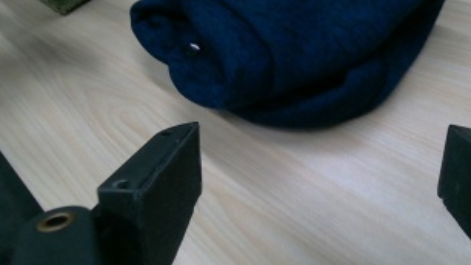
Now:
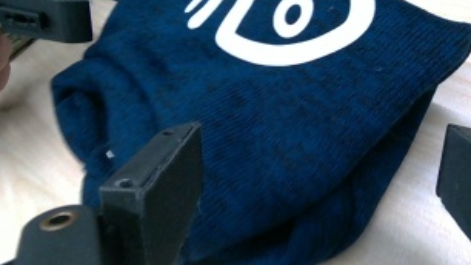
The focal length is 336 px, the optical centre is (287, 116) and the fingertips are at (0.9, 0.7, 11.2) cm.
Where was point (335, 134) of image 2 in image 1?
[379, 8]
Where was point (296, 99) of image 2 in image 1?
out of view
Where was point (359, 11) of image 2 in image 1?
out of view
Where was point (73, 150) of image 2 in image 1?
[152, 52]
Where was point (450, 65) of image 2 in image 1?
out of view
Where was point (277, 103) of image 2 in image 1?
[333, 0]
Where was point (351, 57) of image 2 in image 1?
out of view
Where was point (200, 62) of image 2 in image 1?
out of view
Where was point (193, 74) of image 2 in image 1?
out of view
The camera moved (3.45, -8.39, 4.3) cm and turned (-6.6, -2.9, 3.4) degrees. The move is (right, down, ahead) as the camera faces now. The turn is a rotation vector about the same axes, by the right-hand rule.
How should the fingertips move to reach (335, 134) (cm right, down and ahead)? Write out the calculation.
Match in image 1: (379, 8)
Lens distortion: small
With the camera's turn undone = (379, 8) rotated by (6.6, 2.9, -3.4) degrees = (394, -45)
Disparity in y = -45 - 134 = -179 px
Pixels from centre = -45 - 116 = -161 px
Depth = (focal length * move down - pixels from centre * move ahead) / disparity = (336 * (-8.39) - (-161) * 4.3) / (-179) = (-2819.04 - (-692.3)) / (-179) = -2126.74 / (-179) = 11.9 cm
Right of the camera = (x - centre x) * depth / focal length = (335 - 287) * 11.9 / 336 = 1.7 cm
Down from the camera = (y - centre y) * depth / focal length = (134 - 116) * 11.9 / 336 = 0.6 cm
Offset = (right, down, depth) - fingertips = (1.7, 0.6, 11.9) - (0.9, 0.7, 11.2) = (0.8, -0.1, 0.7) cm
If I closed now, would that point be between the fingertips? maybe
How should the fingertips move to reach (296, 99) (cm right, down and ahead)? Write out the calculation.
Match in image 1: out of view, so can't triangulate
Estimated depth: about 13.2 cm
Right of the camera = (x - centre x) * depth / focal length = (296 - 287) * 13.2 / 336 = 0.4 cm
Down from the camera = (y - centre y) * depth / focal length = (99 - 116) * 13.2 / 336 = -0.7 cm
Offset = (right, down, depth) - fingertips = (0.4, -0.7, 13.2) - (0.9, 0.7, 11.2) = (-0.5, -1.4, 2.0) cm
If I closed now, would that point be between the fingertips? no
